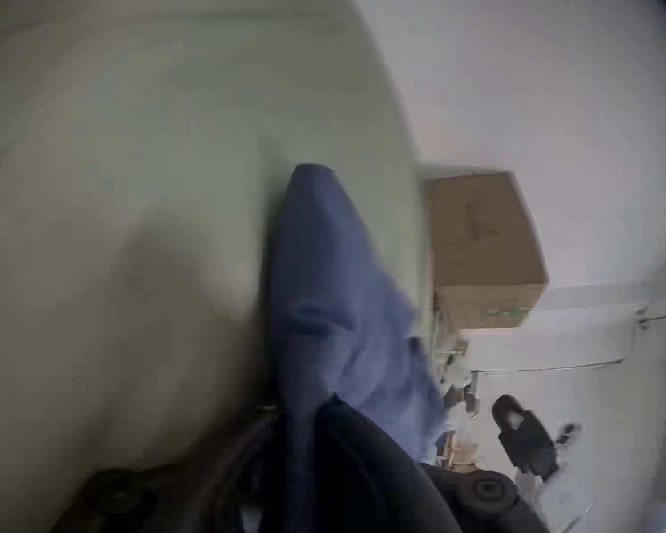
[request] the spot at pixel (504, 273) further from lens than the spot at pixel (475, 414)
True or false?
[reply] false
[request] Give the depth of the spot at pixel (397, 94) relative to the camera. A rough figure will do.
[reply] That's 81cm.
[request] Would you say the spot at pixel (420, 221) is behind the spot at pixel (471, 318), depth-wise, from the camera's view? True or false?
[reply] false
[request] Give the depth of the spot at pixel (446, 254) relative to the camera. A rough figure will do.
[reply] Roughly 98cm from the viewpoint.
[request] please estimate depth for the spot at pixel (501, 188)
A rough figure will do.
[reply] Somewhere near 102cm.
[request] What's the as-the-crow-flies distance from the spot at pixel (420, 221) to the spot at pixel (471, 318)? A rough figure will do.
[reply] Just about 74cm.
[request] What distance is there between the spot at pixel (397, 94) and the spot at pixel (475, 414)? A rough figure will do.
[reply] Roughly 323cm in a straight line.
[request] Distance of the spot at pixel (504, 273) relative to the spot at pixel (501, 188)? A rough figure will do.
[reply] It comes to 45cm.
